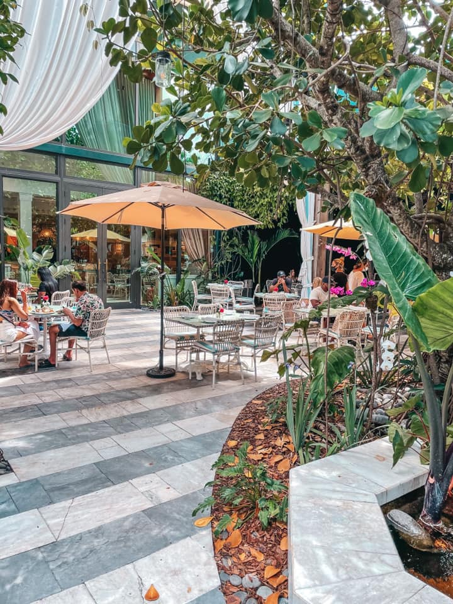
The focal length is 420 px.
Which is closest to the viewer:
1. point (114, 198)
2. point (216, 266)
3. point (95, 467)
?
point (95, 467)

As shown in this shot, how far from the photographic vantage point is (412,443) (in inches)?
81.1

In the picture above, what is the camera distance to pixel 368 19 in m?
4.06

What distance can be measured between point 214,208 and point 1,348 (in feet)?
12.7

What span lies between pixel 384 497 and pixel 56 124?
8.26 metres

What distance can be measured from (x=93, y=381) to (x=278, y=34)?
411 cm

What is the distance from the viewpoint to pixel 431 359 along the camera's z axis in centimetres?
238

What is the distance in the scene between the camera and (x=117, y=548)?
2109 mm

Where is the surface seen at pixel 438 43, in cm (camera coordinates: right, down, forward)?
(154, -187, 305)

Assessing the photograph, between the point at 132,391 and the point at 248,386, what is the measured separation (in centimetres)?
137

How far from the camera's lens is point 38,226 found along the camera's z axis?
10.4 meters

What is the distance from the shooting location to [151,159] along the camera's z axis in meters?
2.24

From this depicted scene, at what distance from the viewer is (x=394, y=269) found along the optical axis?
1.67 meters

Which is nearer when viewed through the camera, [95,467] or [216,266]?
[95,467]

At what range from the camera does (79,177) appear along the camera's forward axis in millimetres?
10875

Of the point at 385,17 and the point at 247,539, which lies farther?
the point at 385,17

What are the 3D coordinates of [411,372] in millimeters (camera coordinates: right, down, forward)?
(1458, 557, 3311)

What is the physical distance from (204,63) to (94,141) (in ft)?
30.1

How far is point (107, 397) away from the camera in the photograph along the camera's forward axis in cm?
452

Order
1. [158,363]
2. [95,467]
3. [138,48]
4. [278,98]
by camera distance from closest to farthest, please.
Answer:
[278,98] → [95,467] → [158,363] → [138,48]

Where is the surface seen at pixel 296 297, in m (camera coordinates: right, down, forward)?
(1.48, -0.09, 8.84)

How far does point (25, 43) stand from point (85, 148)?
425 centimetres

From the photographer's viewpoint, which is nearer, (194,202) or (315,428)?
(315,428)
